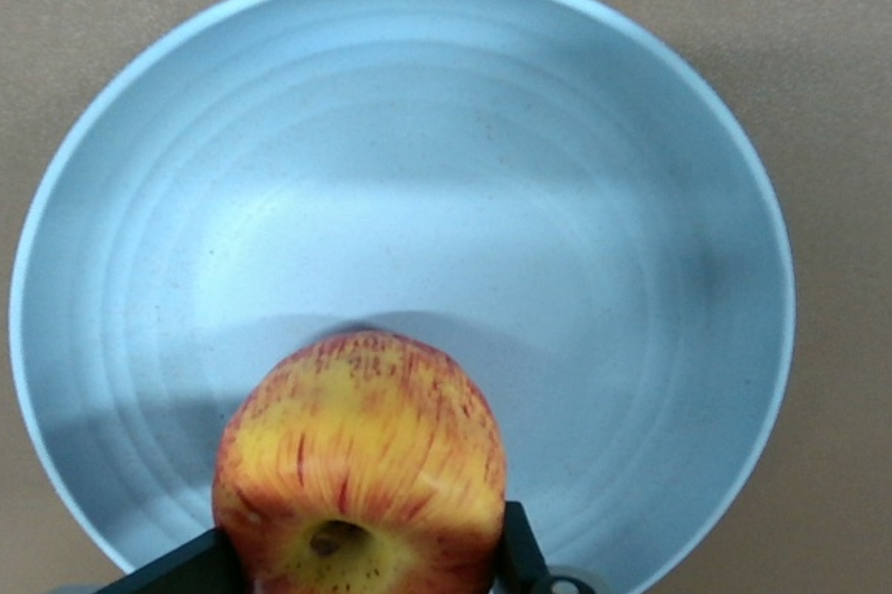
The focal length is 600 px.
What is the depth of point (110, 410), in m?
0.168
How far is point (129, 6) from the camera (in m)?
0.144
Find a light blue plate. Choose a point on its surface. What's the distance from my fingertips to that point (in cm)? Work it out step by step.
Where the fingertips would meet: at (362, 548), depth ≈ 16.4 cm
Light blue plate: at (397, 176), depth ≈ 15.5 cm
Forward = object depth − fingertip depth = 15.5 − 16.4 = -0.9 cm
Right of the fingertips ≈ 1.0 cm
Down from the fingertips ≈ -10.0 cm
Total distance = √(forward² + right² + down²) = √((-0.9)² + 1.0² + (-10.0)²) = 10.1 cm
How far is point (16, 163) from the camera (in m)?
0.156
